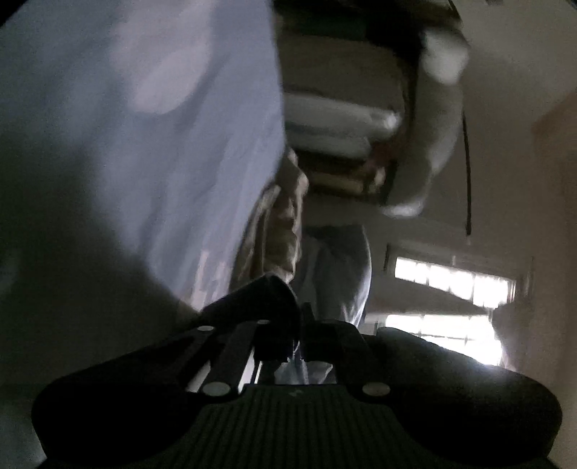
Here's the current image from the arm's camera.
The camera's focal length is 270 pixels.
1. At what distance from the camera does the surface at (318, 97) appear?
707 millimetres.
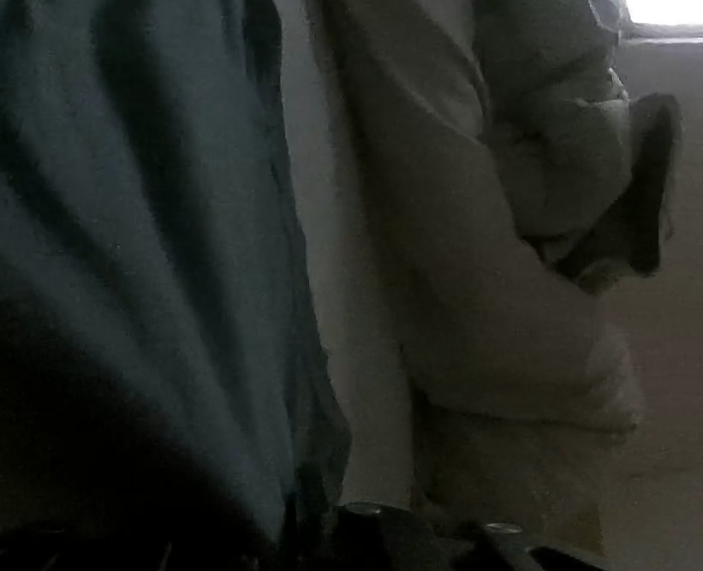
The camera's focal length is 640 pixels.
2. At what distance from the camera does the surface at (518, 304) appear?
779 millimetres.
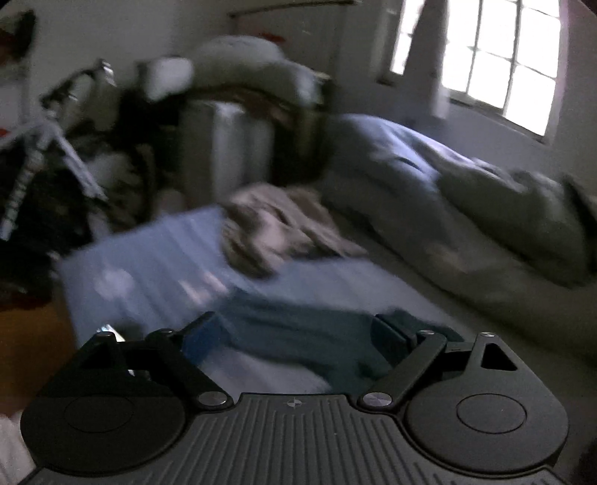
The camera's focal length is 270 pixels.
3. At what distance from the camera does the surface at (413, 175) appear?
732 millimetres.
